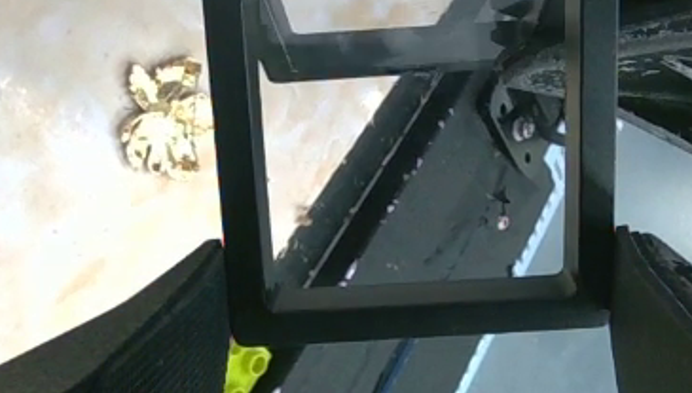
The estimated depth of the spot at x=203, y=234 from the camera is 317mm.
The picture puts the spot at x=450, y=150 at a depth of 424mm.
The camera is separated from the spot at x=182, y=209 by 308mm.
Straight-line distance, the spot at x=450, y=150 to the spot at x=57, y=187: 212mm.
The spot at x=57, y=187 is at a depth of 271mm.
